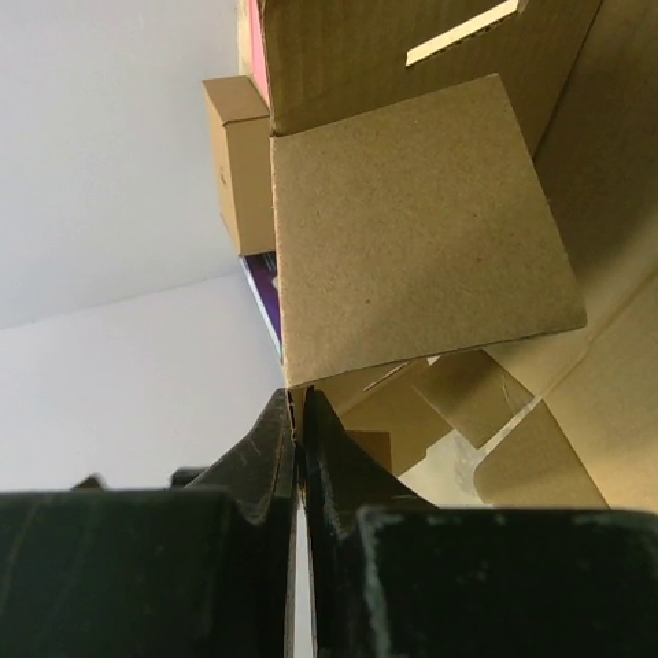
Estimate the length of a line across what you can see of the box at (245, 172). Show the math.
Physical span ≈ 19.6 cm
Endpoints: (233, 77), (256, 253)
Apparent span = √((256 - 233)² + (253 - 77)²) = 177 px
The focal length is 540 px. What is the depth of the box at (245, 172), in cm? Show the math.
Distance from the camera = focal length · physical span / apparent span = 540 · 19.6 / 177 = 59.8 cm
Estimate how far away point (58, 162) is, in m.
0.668
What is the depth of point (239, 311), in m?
1.001
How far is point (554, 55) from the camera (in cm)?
16.2
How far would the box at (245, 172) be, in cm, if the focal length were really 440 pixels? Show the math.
Distance from the camera = focal length · physical span / apparent span = 440 · 19.6 / 177 = 48.7 cm
